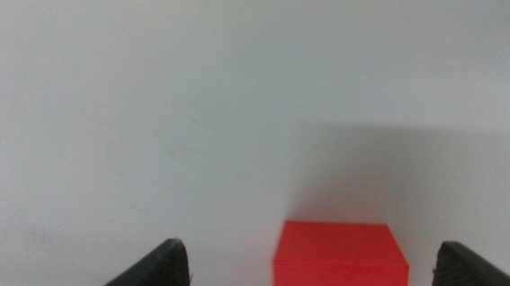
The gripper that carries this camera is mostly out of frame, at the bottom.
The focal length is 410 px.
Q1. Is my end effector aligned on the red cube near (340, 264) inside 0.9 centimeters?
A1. no

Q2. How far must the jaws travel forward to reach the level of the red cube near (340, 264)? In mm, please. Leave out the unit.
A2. 25

